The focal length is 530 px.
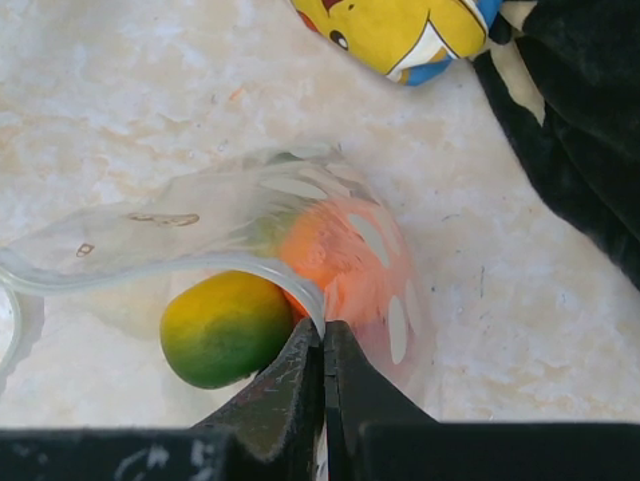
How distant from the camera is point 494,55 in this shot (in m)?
0.412

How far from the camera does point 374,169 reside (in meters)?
0.412

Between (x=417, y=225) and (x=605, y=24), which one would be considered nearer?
(x=605, y=24)

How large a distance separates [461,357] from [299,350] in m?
0.311

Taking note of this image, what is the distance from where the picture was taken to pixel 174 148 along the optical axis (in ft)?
1.348

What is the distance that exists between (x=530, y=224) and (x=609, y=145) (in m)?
0.087

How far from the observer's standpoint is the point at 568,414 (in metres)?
0.391

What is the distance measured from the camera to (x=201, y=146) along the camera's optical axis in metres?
0.411

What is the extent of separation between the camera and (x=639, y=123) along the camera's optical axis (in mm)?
314

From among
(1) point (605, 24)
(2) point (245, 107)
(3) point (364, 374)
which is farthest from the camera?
(2) point (245, 107)

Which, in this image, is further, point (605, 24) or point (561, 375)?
point (561, 375)

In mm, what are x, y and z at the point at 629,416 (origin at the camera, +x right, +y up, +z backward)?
(240, -136, -391)

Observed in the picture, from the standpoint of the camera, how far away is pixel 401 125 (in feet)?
1.367

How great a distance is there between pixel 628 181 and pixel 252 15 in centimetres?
30.8

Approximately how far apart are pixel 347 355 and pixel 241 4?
0.390 meters

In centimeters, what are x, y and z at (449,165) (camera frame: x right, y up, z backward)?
(10.2, 5.9, -41.3)

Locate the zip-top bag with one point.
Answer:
(151, 235)

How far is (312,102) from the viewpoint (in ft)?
1.370
